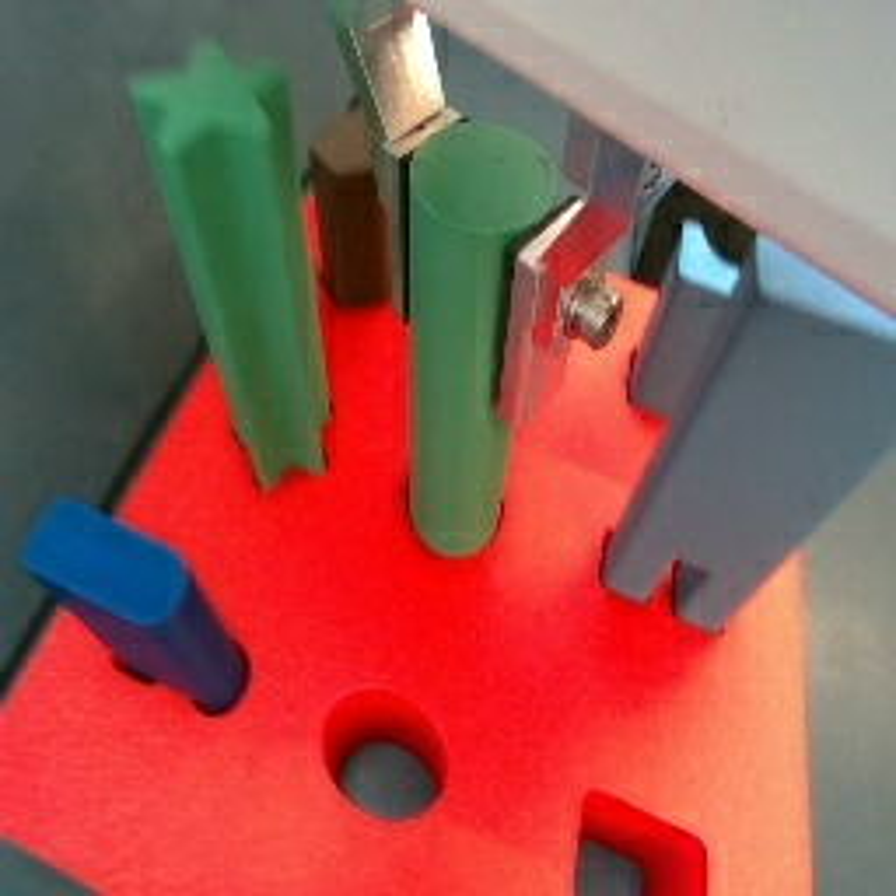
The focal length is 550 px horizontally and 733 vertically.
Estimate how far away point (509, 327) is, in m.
0.123
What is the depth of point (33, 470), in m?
0.220
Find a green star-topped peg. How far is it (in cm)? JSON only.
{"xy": [218, 134], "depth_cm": 12.0}
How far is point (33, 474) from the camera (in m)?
0.219
